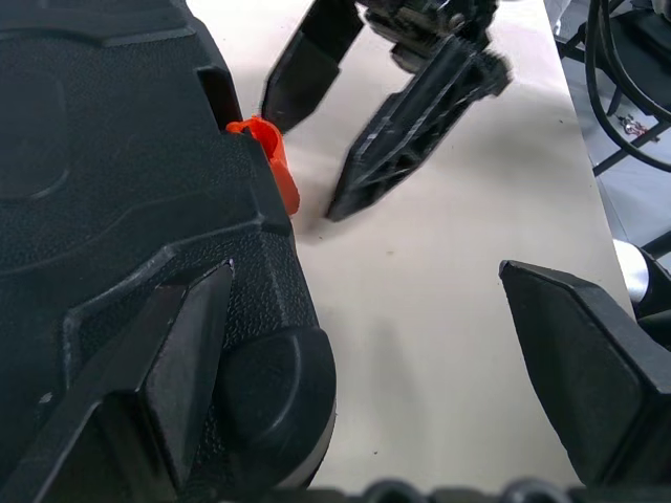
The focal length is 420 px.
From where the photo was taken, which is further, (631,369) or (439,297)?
(439,297)

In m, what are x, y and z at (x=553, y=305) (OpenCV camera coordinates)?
(0.043, 0.010, 0.081)

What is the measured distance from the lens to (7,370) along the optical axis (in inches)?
3.12

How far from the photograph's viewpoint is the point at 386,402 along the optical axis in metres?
0.138

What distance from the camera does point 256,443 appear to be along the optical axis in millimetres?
80

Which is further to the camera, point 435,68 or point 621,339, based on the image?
point 435,68

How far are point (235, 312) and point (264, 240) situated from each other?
0.82 inches

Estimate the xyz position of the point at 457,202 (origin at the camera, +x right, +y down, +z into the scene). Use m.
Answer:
(0.057, -0.024, 0.195)

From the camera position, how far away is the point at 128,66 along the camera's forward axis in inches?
5.34

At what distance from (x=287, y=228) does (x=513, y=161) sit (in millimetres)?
155

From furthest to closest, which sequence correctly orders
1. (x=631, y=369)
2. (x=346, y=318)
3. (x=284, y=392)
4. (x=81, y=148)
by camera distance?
(x=346, y=318), (x=81, y=148), (x=284, y=392), (x=631, y=369)

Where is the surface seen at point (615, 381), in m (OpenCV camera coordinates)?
(0.044, 0.020, 0.064)

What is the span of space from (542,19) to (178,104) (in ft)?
1.015

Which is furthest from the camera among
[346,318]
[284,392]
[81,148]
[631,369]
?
[346,318]

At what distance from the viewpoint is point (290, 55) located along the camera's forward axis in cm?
17.6

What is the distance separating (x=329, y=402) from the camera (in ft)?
0.304

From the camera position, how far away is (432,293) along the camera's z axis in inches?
6.48

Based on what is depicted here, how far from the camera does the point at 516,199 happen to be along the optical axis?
0.660 ft

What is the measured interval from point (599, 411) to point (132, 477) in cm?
7.4

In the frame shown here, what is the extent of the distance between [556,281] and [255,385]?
64 mm

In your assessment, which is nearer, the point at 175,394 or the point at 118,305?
the point at 175,394

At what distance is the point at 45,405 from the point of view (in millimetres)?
76

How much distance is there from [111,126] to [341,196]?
2.94 inches
